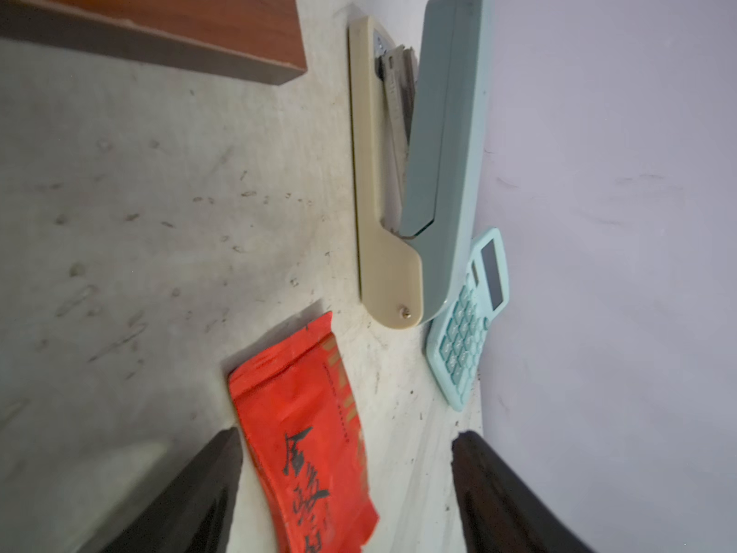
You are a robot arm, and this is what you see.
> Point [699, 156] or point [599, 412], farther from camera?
point [599, 412]
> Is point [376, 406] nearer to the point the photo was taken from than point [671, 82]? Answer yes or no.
Yes
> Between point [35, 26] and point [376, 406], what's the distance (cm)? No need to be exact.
19
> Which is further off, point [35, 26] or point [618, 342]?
point [618, 342]
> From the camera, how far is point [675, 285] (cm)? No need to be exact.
35
